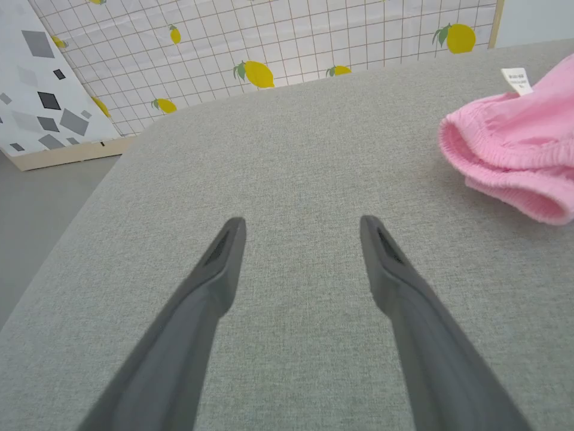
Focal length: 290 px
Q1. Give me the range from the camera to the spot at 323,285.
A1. 19.3 centimetres

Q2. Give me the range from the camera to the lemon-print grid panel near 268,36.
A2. 80.9 centimetres

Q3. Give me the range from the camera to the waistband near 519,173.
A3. 17.1 centimetres

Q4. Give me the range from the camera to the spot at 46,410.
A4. 18.7 centimetres

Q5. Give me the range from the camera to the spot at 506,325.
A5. 15.5 centimetres

